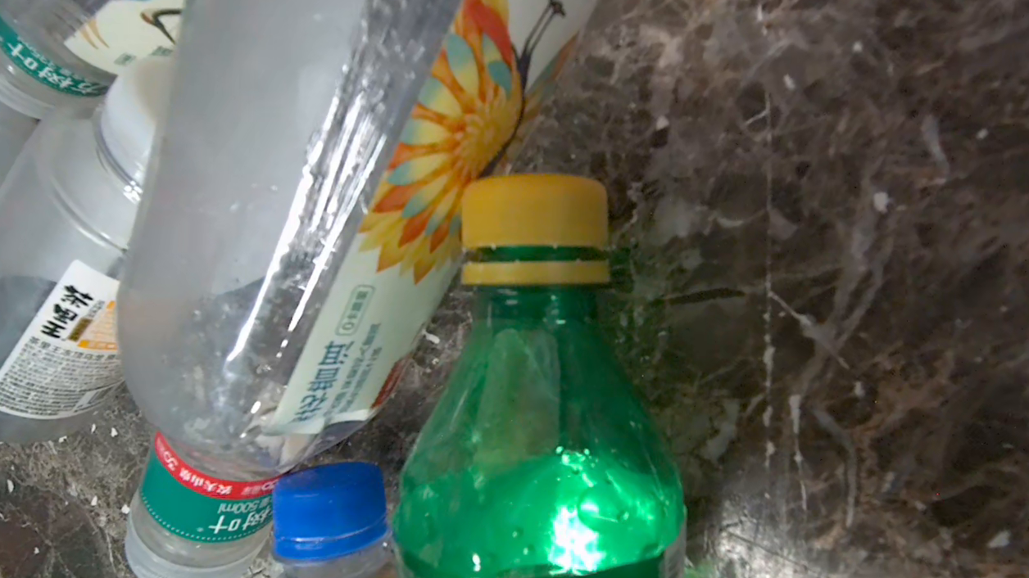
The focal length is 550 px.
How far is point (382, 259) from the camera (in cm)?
11.2
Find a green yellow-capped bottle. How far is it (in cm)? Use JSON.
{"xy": [540, 517], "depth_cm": 9.8}
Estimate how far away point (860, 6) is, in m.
0.11
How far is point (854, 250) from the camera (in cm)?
11.9
